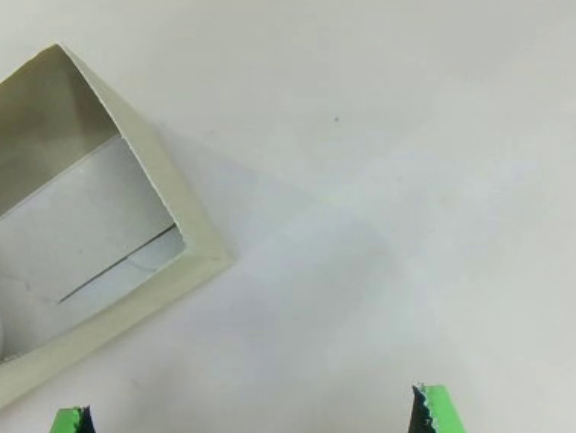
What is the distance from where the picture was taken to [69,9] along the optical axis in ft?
0.886

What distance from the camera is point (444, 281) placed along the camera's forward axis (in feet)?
0.780

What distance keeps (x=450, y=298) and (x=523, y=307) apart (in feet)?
0.117

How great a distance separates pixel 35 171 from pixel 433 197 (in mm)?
184

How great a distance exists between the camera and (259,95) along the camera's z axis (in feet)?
0.839

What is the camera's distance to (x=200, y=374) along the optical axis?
0.235 m

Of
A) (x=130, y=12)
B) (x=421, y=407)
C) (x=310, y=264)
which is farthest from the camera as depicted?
(x=130, y=12)

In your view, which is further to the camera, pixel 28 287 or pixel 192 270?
pixel 28 287

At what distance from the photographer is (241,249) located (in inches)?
9.60

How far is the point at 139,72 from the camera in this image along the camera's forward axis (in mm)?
261

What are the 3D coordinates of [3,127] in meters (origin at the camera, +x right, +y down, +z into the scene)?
(-0.113, -0.038, 0.200)

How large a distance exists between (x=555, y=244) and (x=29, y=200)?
0.832 feet

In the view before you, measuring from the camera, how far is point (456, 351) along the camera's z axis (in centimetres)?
23.2

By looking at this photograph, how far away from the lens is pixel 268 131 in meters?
0.253

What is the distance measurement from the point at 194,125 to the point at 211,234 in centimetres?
5.6

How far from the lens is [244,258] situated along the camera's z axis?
24.3 centimetres

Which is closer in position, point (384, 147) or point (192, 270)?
point (192, 270)

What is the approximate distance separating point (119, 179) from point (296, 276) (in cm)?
9.5

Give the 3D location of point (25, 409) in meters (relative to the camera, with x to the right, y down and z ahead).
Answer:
(-0.127, 0.092, 0.235)

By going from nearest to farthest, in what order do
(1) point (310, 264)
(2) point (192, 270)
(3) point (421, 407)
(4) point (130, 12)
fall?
1. (3) point (421, 407)
2. (2) point (192, 270)
3. (1) point (310, 264)
4. (4) point (130, 12)

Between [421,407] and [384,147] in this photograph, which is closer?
[421,407]

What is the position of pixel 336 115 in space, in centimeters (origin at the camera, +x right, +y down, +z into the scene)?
(2.2, -4.7, 25.3)

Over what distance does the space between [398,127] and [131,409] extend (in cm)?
17.8
